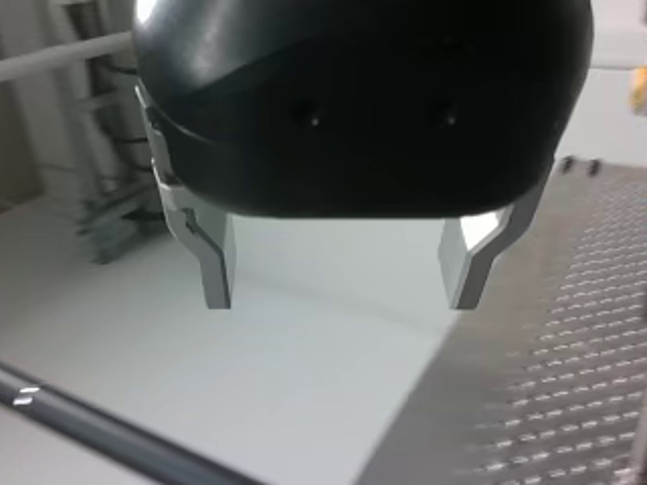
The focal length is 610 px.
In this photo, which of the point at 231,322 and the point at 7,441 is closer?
the point at 7,441

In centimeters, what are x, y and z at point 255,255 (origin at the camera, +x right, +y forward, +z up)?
(-19.9, 178.9, -3.9)

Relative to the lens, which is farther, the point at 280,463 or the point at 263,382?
the point at 263,382

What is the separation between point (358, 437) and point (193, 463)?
3.204 ft

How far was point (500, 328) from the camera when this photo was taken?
0.463 m

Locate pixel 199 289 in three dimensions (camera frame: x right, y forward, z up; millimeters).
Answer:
(-377, 1841, -144)

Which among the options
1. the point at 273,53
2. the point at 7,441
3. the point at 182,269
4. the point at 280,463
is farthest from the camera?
the point at 182,269

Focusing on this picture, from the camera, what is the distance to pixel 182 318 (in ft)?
5.639

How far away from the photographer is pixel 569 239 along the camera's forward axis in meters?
0.589

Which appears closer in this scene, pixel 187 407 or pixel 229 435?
pixel 229 435

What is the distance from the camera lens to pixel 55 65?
1595 mm

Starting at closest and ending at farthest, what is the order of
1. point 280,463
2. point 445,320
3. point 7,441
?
point 280,463 < point 7,441 < point 445,320

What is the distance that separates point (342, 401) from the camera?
55.28 inches

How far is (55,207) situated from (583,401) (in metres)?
2.418

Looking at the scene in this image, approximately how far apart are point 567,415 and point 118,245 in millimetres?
1947

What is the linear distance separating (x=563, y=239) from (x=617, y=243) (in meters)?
0.046

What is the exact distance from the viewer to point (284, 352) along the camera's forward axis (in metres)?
1.568

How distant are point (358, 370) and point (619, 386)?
1120 mm

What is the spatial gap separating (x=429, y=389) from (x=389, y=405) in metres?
1.027

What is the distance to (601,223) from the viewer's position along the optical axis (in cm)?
61.6

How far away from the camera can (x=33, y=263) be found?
2.040 meters

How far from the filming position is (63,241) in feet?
7.109

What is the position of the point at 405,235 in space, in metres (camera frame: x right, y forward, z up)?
(0.201, 1.523, 0.017)
